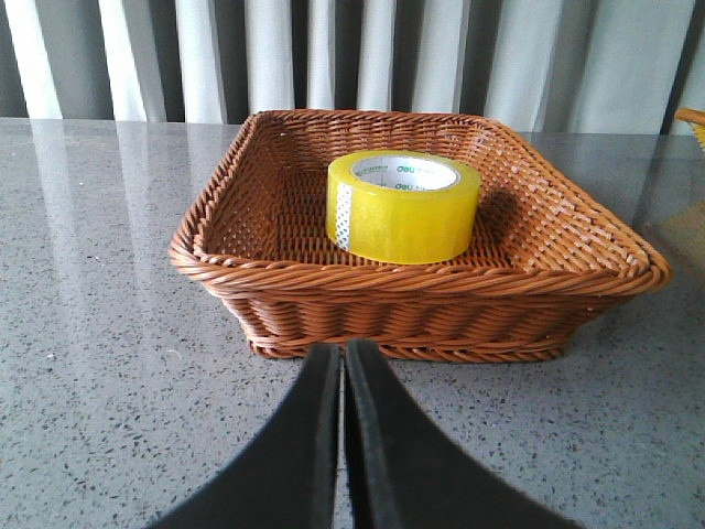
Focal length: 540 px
(1) From the camera, how far is the spot at pixel (x=544, y=413), in inches? No need to be exact. Just the number.
Solution: 10
(2) Give me the range from the camera to the spot at pixel (x=657, y=73). (Unit: inches) No need to be exact. Just the number.
Solution: 29
(3) Does the gap between the lens and the spot at pixel (x=335, y=356) exceed 9 inches? Answer yes or no.
Solution: no
(4) Tell me the distance from the viewpoint to the spot at pixel (x=14, y=208). (Unit: inches) No need to be exact. Just the number.
Solution: 18
(5) From where the camera stands, is the spot at pixel (x=310, y=496) or the spot at pixel (x=648, y=500) closer?
Solution: spot at pixel (x=310, y=496)
(6) Depth estimate for the spot at pixel (x=8, y=214), please. (Unit: inches) No need to be exact. Just the number.
Solution: 18
